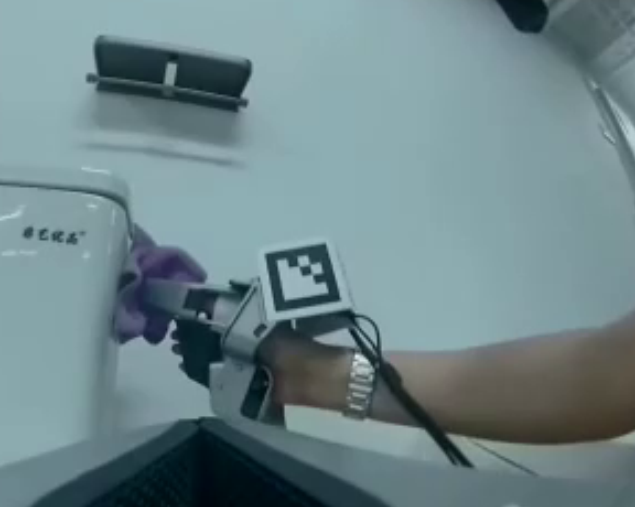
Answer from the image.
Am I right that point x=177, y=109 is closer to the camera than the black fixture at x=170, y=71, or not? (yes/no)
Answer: no
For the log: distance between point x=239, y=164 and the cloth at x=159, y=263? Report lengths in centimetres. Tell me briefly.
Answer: Straight line: 35.2 centimetres.
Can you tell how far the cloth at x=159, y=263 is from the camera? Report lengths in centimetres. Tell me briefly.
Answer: 29.2 centimetres from the camera.
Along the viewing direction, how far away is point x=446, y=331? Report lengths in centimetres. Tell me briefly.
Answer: It's about 72.2 centimetres away.
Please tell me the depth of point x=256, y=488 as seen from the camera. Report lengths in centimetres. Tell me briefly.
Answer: It's roughly 7.8 centimetres from the lens.
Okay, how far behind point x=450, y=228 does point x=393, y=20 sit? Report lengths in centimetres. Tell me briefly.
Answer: By about 22.8 centimetres.
